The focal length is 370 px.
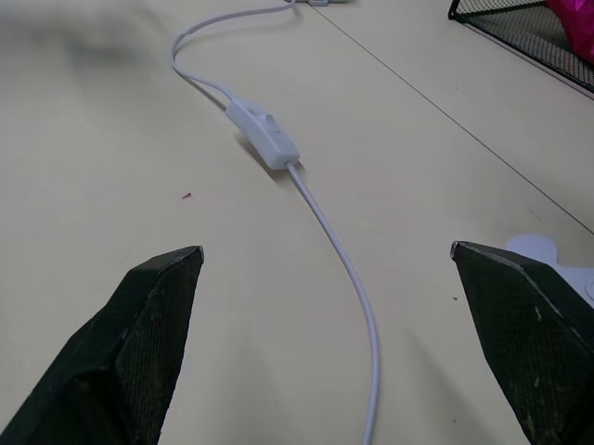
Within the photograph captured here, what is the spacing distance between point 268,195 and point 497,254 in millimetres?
163

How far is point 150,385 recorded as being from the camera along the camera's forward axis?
6.7 centimetres

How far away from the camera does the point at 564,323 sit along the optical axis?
61 mm

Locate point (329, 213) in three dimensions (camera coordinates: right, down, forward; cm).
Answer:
(2.3, -0.5, 22.8)

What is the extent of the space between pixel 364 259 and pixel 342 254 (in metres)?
0.013

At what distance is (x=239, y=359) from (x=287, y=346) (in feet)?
0.074

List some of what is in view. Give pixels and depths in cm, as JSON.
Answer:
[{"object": "switch", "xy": [264, 133], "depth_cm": 23.1}]

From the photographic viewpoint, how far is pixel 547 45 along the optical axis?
1.437 feet

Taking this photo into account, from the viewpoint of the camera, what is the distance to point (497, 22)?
18.37 inches

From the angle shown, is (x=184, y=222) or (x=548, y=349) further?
(x=184, y=222)

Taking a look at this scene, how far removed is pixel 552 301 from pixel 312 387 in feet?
0.378

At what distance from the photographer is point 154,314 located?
2.74 inches

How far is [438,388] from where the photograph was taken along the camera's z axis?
0.527ft

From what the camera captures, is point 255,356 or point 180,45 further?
point 180,45

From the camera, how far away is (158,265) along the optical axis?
8.0 cm

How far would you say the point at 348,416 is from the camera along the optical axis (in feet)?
0.499

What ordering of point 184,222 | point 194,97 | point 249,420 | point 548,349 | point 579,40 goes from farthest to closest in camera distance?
point 579,40 → point 194,97 → point 184,222 → point 249,420 → point 548,349

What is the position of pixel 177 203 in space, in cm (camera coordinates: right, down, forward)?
(-7.0, -1.1, 22.3)
